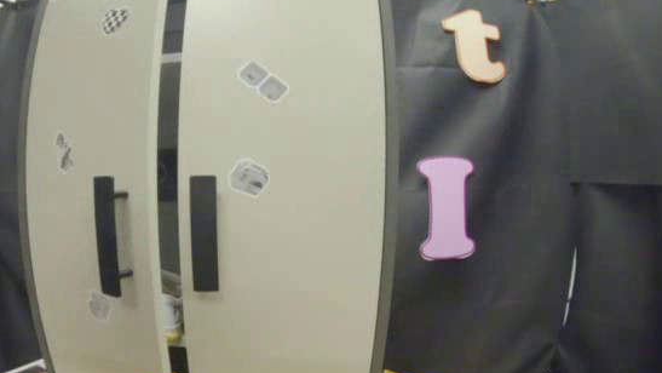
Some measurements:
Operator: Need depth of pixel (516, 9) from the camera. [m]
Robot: Looks like 1.075 m.
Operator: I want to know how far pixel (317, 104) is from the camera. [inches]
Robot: 17.6 in, roughly.
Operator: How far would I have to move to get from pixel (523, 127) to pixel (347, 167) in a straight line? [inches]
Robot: The distance is about 33.3 in.
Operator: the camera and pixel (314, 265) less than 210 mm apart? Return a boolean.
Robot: false
